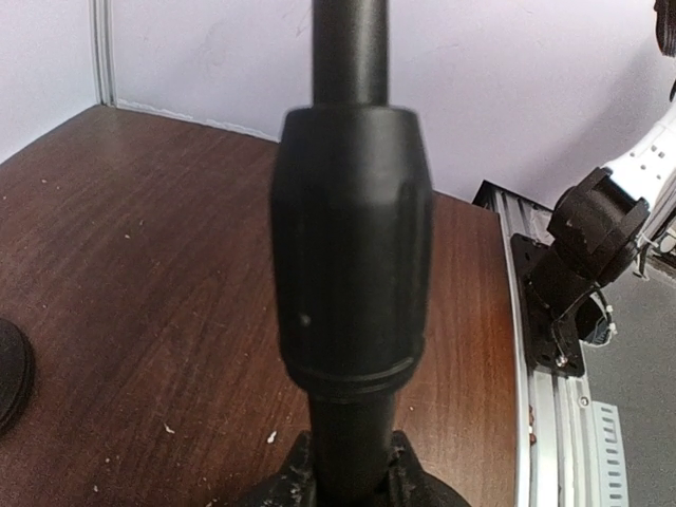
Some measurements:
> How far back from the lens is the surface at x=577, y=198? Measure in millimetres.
About 263 millimetres.
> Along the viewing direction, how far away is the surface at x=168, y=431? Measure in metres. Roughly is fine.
About 0.19 metres.
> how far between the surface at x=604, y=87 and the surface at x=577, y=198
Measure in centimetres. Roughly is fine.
About 27 centimetres.
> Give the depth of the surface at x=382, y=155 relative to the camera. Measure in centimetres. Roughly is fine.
About 4 centimetres.
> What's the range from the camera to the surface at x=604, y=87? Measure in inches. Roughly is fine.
About 14 inches.
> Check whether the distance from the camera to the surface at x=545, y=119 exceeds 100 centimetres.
No.
